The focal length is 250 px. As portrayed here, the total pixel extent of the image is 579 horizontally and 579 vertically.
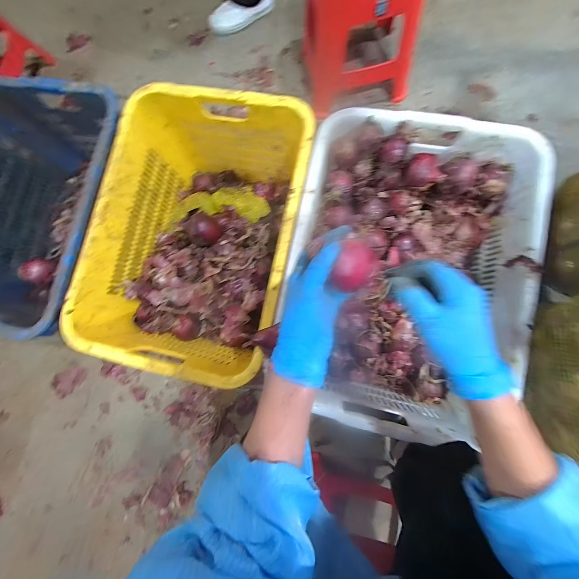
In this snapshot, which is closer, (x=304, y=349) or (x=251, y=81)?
(x=304, y=349)

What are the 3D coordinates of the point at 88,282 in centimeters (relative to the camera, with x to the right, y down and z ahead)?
(-44.8, -1.5, 56.0)

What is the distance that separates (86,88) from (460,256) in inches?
37.42

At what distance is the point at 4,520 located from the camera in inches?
30.86

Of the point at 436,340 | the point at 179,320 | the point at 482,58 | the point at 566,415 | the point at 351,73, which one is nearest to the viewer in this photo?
the point at 436,340

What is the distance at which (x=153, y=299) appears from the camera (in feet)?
2.12

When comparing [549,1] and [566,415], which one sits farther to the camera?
[549,1]

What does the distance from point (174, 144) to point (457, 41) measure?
996mm

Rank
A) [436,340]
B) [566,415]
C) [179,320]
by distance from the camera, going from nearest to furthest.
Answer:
[436,340], [566,415], [179,320]

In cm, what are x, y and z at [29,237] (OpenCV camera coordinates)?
(-85.6, -17.2, 82.8)

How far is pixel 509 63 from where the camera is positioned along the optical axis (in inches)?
31.03

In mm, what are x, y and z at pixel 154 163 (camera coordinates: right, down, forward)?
(-354, -328, 659)

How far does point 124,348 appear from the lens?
0.52 metres

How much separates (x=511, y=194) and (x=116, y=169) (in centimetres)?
86.0

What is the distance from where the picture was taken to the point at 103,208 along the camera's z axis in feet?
1.86

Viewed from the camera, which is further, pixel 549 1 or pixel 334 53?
pixel 549 1

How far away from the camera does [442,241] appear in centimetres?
60.1

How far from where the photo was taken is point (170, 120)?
0.65m

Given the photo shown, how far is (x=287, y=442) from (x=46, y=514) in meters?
1.07

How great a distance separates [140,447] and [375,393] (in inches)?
29.43

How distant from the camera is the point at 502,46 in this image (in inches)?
31.64

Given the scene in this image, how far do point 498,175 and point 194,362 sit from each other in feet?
2.39

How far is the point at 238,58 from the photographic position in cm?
90.8
